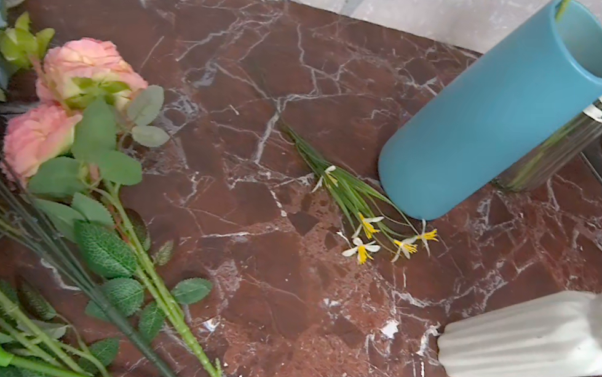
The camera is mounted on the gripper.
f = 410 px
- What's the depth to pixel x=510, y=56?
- Around 31.4 cm.
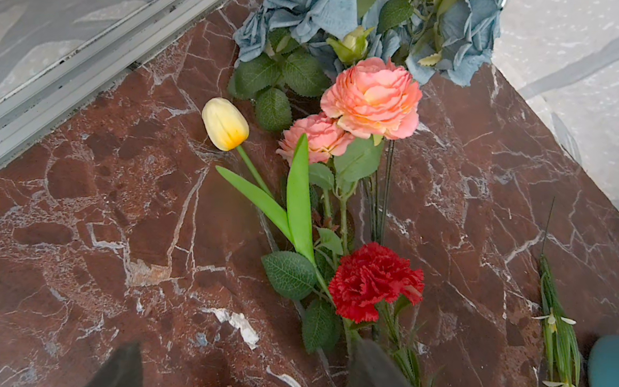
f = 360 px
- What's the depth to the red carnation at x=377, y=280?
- Around 28.8 cm.
